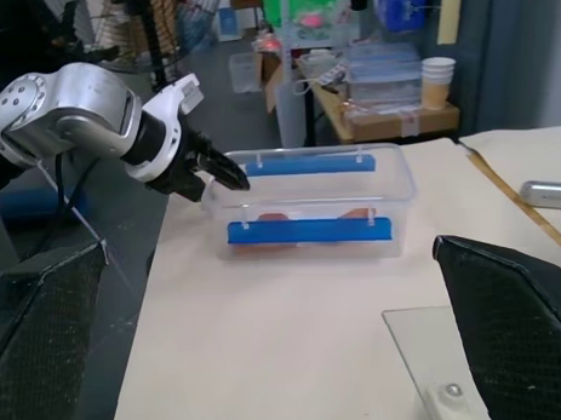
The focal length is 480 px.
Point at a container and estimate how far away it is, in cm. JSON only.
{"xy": [336, 220], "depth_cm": 41.3}
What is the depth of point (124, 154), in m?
0.396
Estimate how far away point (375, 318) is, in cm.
38.4
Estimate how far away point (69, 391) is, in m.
0.079
